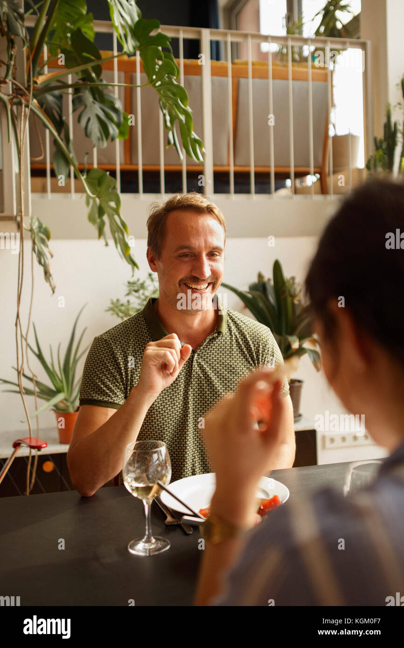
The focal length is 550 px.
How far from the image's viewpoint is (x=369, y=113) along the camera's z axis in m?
3.97

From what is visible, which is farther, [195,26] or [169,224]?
[195,26]

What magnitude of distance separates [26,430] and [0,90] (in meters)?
1.83

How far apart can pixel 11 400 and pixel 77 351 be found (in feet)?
1.58

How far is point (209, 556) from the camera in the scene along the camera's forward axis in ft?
1.73

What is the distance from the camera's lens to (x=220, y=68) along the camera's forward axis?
3723mm

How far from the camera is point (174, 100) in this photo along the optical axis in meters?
2.20

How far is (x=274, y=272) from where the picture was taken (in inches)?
124

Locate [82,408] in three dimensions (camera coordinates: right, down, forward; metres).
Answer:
(-0.33, 0.23, 1.52)

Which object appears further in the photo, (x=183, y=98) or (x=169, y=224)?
(x=183, y=98)

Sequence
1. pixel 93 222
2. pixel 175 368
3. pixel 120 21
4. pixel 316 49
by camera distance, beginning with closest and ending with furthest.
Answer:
pixel 175 368 → pixel 120 21 → pixel 93 222 → pixel 316 49

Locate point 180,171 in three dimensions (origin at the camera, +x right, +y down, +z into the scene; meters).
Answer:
(-0.15, -1.08, 3.86)

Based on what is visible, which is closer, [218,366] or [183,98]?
[218,366]

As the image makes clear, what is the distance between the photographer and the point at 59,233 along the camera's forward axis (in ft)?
10.5

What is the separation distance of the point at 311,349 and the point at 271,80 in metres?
1.97

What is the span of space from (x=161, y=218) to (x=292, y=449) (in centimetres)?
84

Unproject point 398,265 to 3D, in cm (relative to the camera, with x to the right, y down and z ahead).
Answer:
(18, -5, 50)

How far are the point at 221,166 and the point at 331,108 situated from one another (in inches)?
36.9

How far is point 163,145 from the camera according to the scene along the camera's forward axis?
3.76 meters

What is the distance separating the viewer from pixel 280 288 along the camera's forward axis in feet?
10.2

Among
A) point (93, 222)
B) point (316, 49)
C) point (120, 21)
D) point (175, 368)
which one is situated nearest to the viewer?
point (175, 368)

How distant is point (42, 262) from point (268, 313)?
1285 millimetres

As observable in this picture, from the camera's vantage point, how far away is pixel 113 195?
89.0 inches
